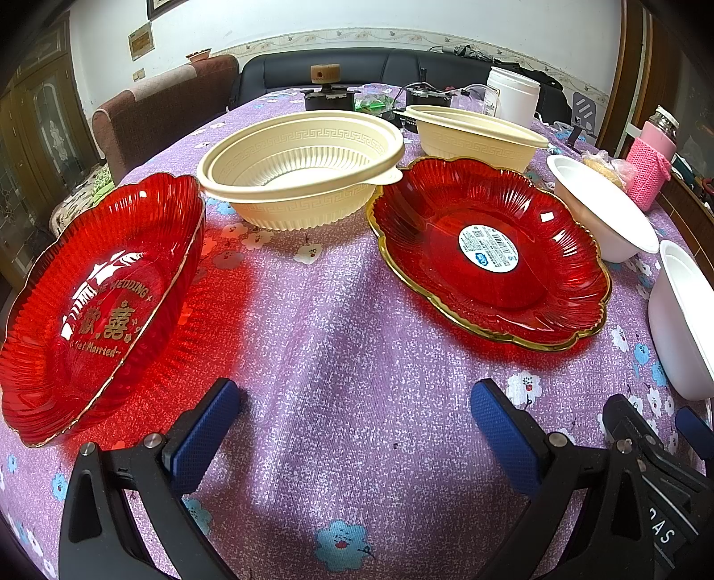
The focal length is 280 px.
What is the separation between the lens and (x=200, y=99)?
981 millimetres

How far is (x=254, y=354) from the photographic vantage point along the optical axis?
0.119 meters

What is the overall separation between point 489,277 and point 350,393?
104 mm

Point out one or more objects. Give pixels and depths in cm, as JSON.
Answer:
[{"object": "round sticker", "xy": [488, 249], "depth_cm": 16.1}]

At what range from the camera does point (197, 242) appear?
107 mm

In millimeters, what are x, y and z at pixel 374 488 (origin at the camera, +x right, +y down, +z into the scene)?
(7, 70, 85)

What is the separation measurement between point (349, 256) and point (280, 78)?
1.482m

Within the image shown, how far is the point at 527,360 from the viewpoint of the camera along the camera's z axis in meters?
0.115

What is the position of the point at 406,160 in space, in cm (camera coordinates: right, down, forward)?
(4.7, -12.9, 22.8)

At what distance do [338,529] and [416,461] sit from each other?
4.1cm

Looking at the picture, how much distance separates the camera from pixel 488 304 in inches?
5.36

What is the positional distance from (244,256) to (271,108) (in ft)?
1.278

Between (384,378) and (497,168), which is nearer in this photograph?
(384,378)

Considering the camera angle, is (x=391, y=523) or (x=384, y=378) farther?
(x=384, y=378)

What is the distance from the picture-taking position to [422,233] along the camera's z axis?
167mm

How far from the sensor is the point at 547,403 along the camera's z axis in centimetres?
10.1

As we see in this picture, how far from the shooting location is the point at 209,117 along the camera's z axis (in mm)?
1094

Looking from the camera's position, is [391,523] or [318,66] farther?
[318,66]
